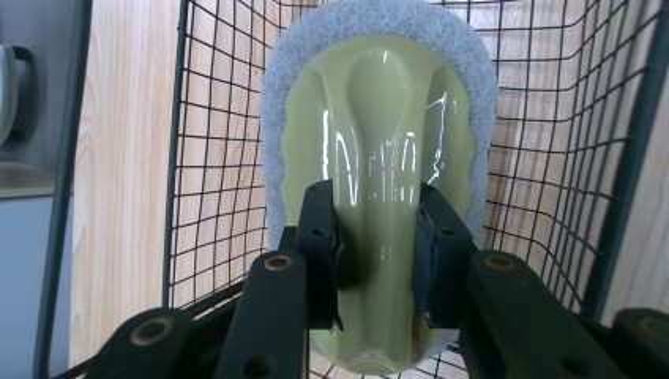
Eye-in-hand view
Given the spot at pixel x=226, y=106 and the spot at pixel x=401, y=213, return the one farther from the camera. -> spot at pixel x=226, y=106
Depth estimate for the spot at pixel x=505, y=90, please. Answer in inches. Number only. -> 6.1
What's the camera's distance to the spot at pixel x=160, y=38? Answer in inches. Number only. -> 9.7
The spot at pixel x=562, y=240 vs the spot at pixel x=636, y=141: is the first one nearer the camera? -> No.
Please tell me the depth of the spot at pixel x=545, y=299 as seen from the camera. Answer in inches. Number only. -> 2.4
